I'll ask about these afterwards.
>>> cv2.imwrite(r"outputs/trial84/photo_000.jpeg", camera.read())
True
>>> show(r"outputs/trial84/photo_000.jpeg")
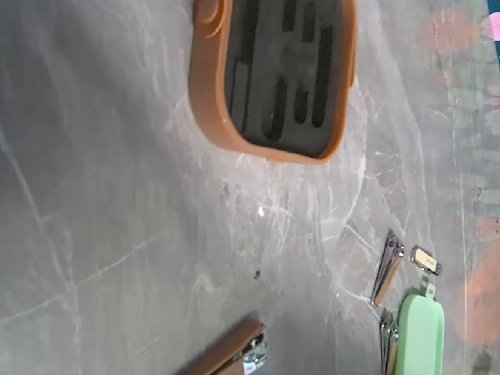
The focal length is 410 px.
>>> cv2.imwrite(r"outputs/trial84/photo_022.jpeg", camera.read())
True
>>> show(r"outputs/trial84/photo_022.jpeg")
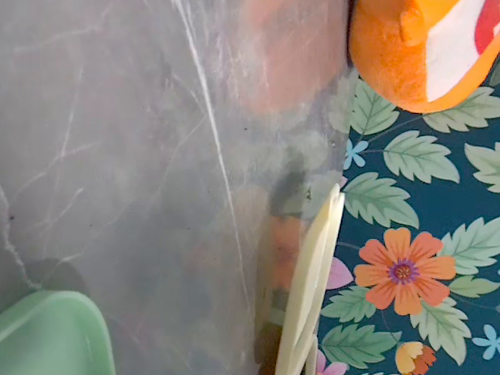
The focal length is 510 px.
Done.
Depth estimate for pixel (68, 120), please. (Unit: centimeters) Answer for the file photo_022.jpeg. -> Estimated at 12.5cm.
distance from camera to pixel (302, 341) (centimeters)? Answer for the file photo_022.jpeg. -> 39.6cm.
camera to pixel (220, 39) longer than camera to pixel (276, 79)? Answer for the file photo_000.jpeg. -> no
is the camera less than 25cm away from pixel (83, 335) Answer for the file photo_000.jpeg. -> yes
